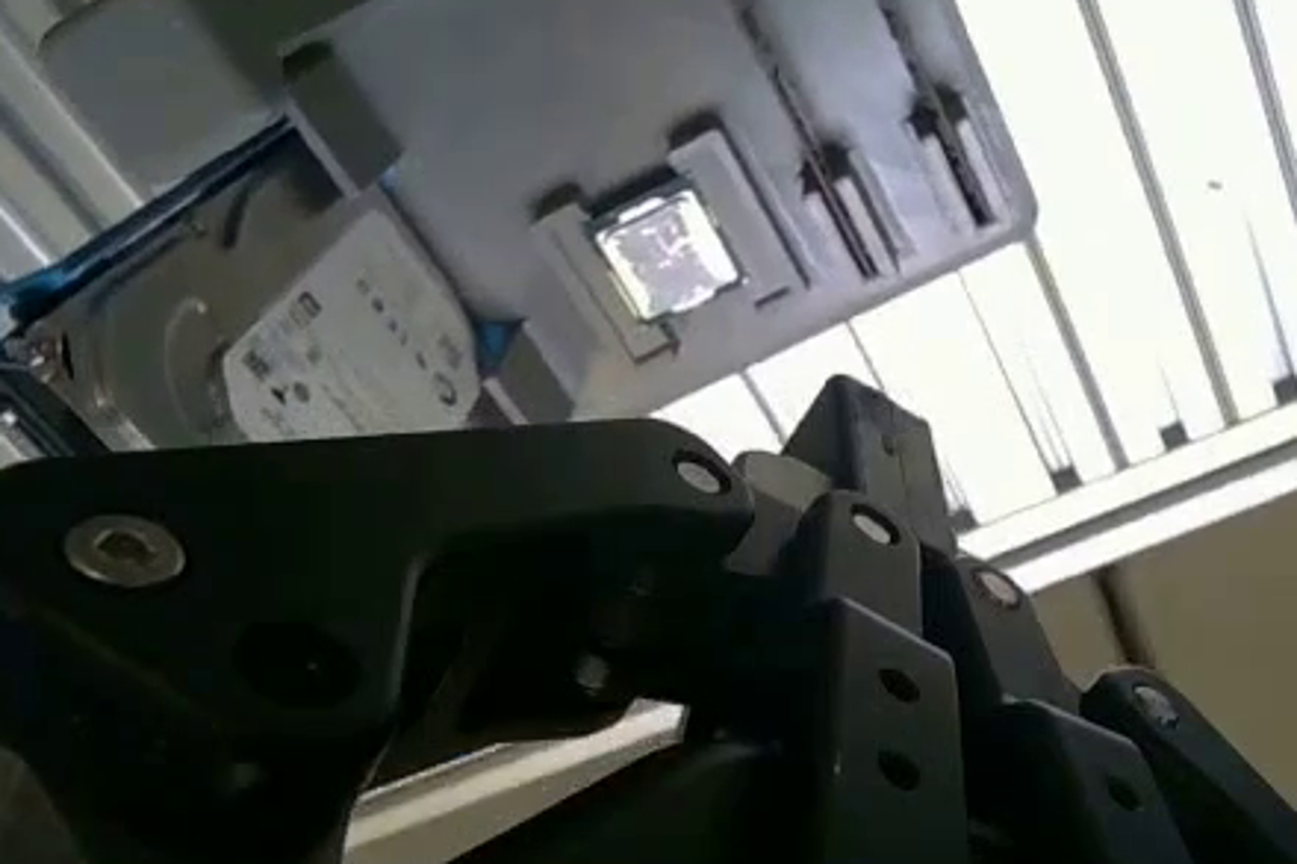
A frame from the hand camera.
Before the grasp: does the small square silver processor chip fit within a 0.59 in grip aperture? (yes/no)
no
